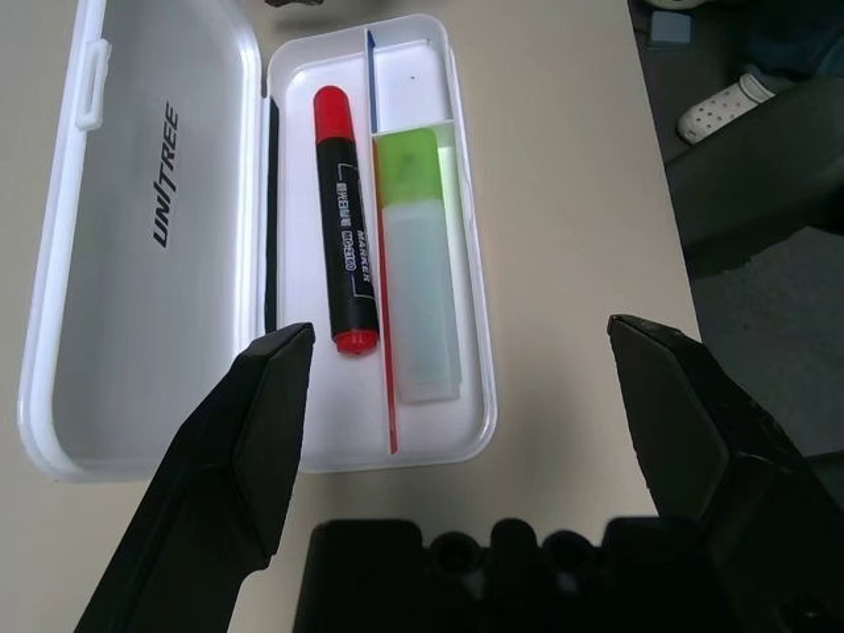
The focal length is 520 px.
<question>Quick check: width of the pale green highlighter at <425, 264>?</question>
<answer>about 2.6 cm</answer>
<question>What would a ruler say the pale green highlighter at <425, 264> is, lengthwise?</question>
<answer>about 11.2 cm</answer>
<question>Please compute the straight-line distance between the red marker at <346, 238> and the pale green highlighter at <425, 264>.</question>
<answer>about 3.3 cm</answer>
